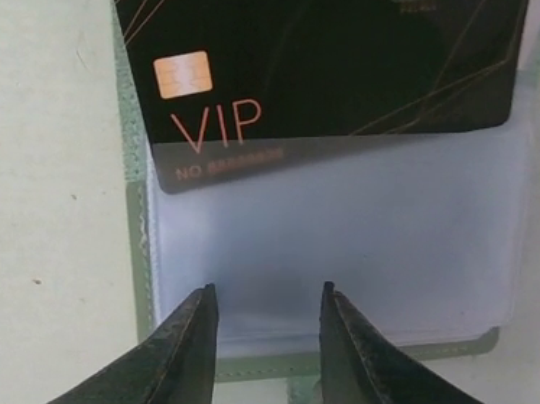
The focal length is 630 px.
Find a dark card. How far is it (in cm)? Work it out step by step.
Position in the image: (277, 55)
Opposite edges: (132, 68), (525, 2)
Apparent size = sqrt((525 - 132)**2 + (68 - 2)**2) = 399 px
Physical size ~ 8.1 cm
Depth = focal length * physical size / apparent size = 630 * 8.1 / 399 = 12.8 cm
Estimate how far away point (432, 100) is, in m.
0.138
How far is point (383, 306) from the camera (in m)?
0.161
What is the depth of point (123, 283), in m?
0.158
